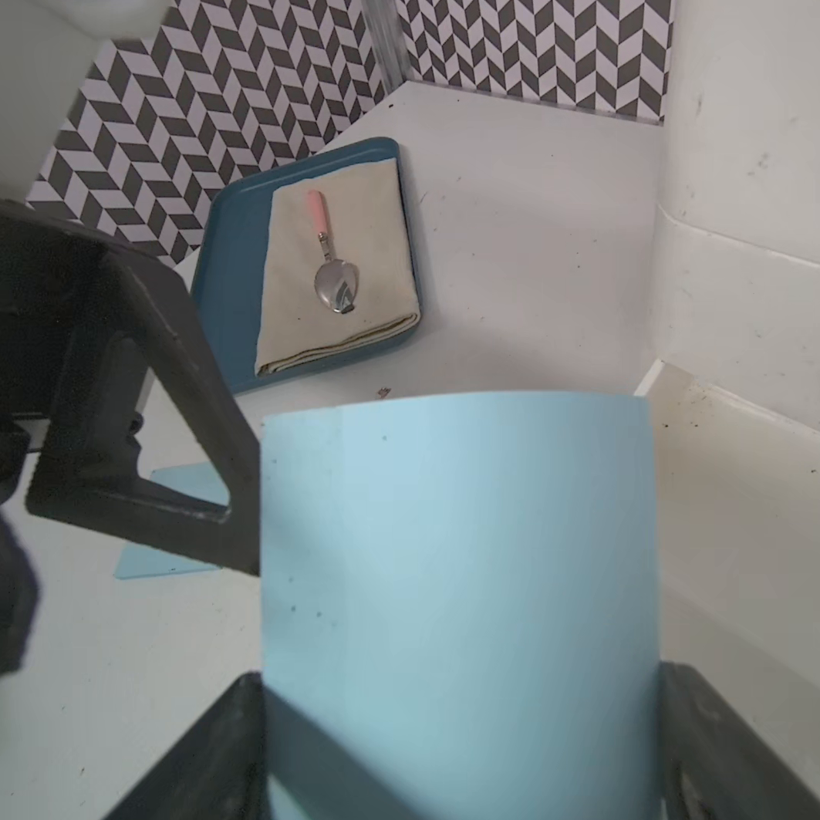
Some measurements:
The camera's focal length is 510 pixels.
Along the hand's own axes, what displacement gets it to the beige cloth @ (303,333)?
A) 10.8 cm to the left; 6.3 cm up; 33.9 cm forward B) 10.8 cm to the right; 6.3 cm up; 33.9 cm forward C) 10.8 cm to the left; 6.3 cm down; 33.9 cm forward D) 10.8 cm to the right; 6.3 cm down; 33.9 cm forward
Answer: C
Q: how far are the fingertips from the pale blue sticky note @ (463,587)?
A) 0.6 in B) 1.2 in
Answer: B
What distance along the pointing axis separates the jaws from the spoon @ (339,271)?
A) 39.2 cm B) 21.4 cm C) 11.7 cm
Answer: A
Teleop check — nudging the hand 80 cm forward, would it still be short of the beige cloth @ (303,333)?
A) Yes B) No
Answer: B
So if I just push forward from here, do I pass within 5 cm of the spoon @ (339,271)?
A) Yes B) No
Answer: B
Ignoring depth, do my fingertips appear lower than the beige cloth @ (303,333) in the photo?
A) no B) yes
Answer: B
